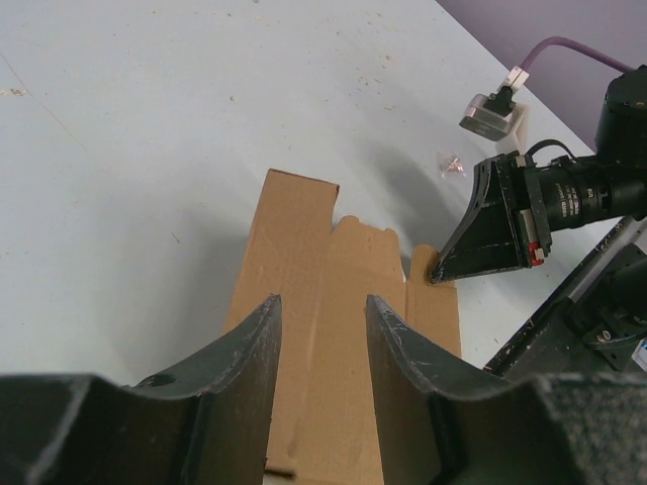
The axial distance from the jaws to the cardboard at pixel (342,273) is 5 in.
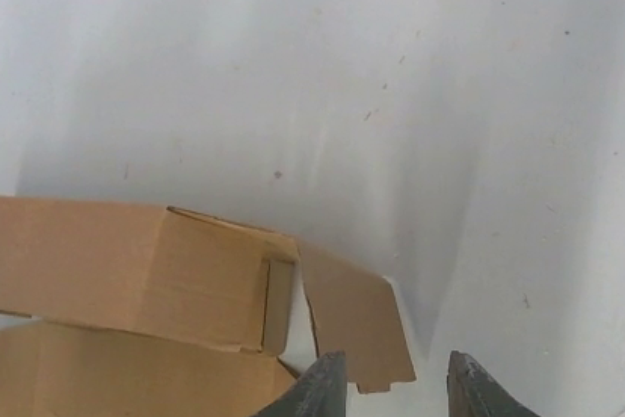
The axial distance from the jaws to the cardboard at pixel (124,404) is 3 in.
